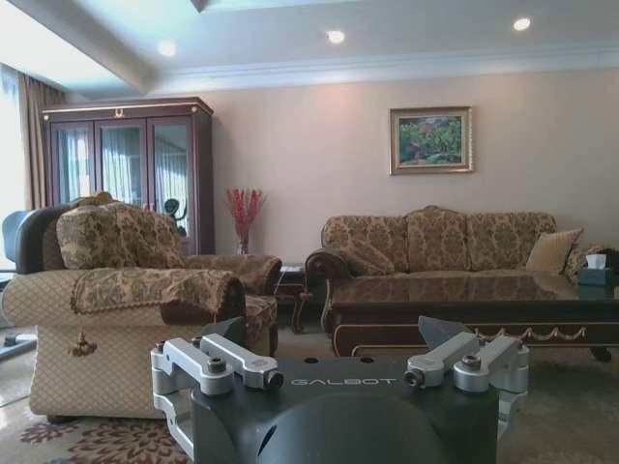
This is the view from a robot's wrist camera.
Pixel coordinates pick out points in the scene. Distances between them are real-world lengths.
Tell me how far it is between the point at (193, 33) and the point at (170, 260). 2.19 m
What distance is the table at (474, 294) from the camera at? 1.73 m
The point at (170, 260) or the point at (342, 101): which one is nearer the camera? the point at (170, 260)
